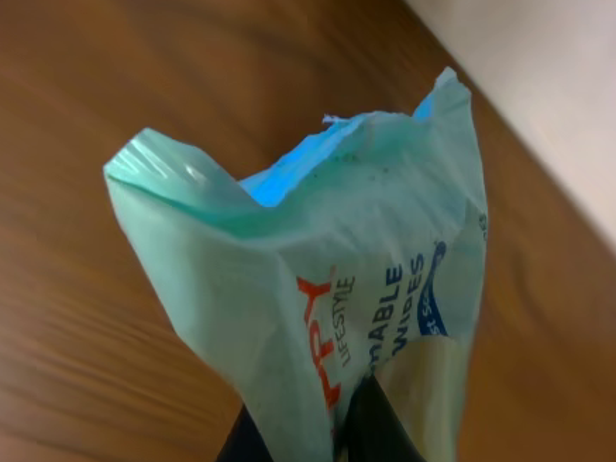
Is point column 540, row 290 less than 26 inches away from where the picture was taken? (Y/N)
Y
need distance point column 319, row 35 to point column 547, row 51
5.0 inches
What is the depth value of point column 547, row 51?
10.1 inches
Depth to point column 319, row 35, please.
10.0 inches
Along the viewing direction, how far away is point column 224, row 411?
10.1 inches
